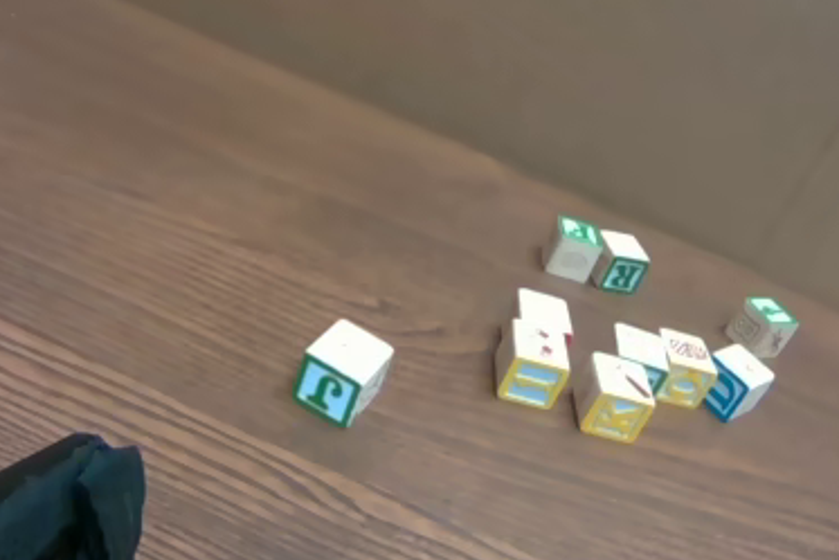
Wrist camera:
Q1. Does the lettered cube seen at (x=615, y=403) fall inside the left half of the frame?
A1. no

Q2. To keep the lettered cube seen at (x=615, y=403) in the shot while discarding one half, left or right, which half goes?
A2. left

